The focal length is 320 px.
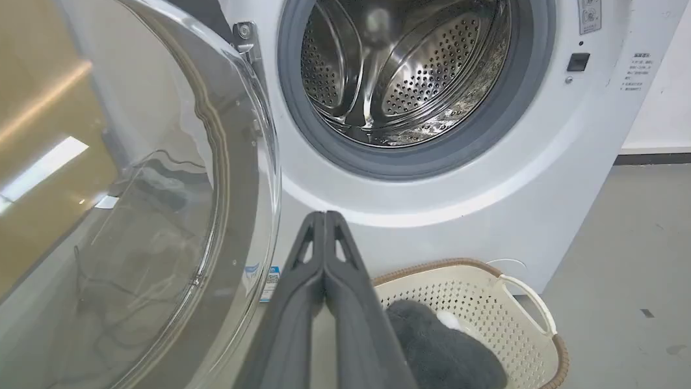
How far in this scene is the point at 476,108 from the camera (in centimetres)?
48.0

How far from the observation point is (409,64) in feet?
2.53

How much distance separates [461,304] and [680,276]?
0.55 metres

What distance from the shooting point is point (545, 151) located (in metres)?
0.47

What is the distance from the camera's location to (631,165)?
3.548 ft

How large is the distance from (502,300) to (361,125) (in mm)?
526

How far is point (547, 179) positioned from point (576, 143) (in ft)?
0.21

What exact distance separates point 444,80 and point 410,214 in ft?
1.30

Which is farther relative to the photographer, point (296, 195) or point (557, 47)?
point (296, 195)

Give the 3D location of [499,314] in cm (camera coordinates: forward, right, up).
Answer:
(55.3, 26.7, -20.8)

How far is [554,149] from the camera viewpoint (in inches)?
18.30

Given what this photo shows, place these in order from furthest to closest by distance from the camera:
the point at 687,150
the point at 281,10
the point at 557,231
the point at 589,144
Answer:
the point at 687,150 > the point at 557,231 > the point at 589,144 > the point at 281,10

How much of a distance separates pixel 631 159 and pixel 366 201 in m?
1.07

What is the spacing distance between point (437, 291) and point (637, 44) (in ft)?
1.50

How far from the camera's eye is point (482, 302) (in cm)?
58.1

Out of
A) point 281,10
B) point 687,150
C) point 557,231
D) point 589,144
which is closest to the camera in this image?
point 281,10

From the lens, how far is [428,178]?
504 millimetres

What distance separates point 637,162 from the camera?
1.07 meters

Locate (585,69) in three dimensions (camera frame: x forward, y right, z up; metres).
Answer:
(0.407, 0.304, 0.158)

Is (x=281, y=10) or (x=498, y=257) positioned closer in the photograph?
(x=281, y=10)

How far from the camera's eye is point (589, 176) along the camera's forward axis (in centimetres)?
48.3

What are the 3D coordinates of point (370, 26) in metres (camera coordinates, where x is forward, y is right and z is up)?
(0.721, 0.055, 0.376)

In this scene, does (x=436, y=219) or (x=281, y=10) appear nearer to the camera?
(x=281, y=10)
